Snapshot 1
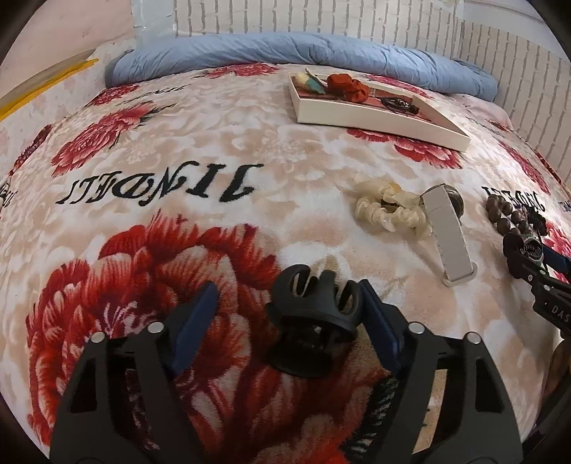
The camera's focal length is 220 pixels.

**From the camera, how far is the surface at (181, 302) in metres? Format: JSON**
{"estimate_m": 0.110}

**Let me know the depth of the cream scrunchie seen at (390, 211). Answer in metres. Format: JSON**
{"estimate_m": 0.149}

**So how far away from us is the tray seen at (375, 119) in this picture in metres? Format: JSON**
{"estimate_m": 0.269}

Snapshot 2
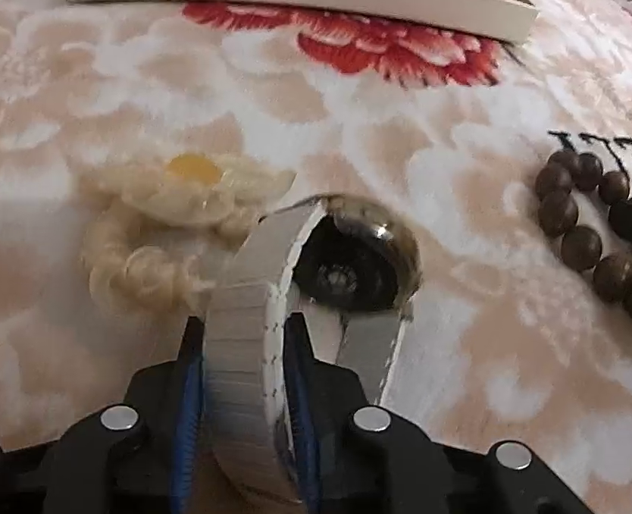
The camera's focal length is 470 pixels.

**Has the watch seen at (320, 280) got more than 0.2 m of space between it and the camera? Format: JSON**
{"estimate": false}

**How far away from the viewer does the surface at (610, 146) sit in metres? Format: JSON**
{"estimate_m": 0.263}

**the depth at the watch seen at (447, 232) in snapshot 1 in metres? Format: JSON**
{"estimate_m": 0.117}

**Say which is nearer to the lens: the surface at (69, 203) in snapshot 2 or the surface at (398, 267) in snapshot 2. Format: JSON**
{"estimate": "surface at (398, 267) in snapshot 2"}

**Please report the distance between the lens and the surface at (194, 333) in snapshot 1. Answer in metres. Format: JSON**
{"estimate_m": 0.078}

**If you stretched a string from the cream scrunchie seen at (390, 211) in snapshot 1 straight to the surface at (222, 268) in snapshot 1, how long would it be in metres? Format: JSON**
{"estimate_m": 0.123}

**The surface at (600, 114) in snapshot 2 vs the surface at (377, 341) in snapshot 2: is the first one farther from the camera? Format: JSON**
{"estimate": true}

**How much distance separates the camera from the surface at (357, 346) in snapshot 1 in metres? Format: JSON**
{"estimate_m": 0.102}

